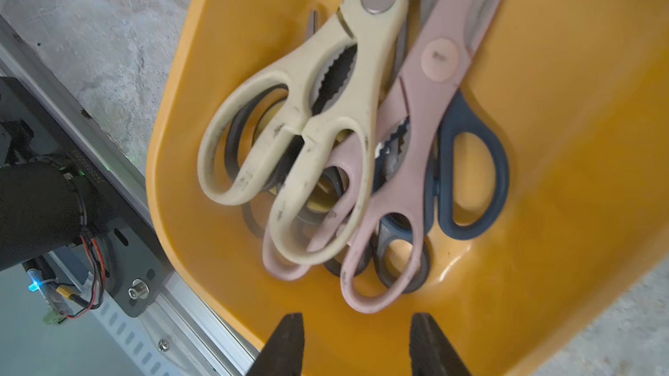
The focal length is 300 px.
What distance is the glossy yellow storage box near 627,51 from the robot's fingertips (mm)? Just the number.
=> 148
